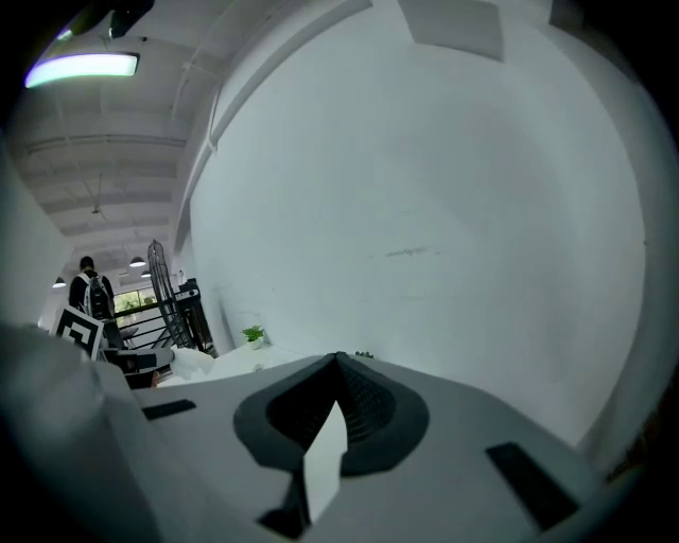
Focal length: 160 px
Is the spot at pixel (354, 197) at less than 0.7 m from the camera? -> yes
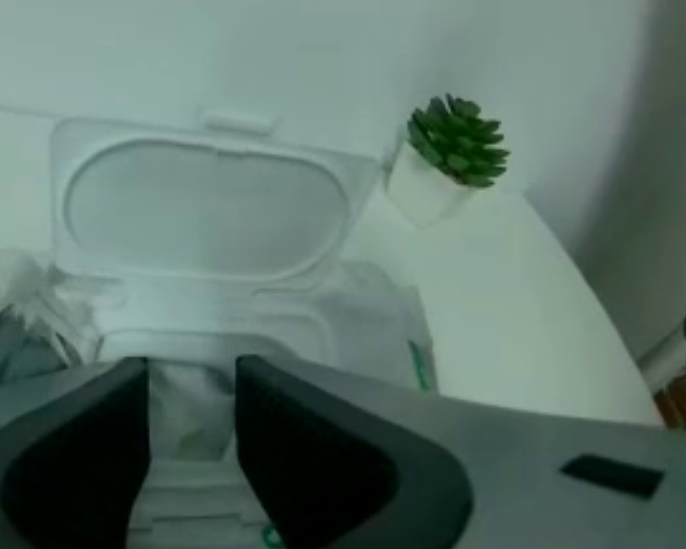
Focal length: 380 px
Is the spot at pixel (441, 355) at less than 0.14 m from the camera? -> no
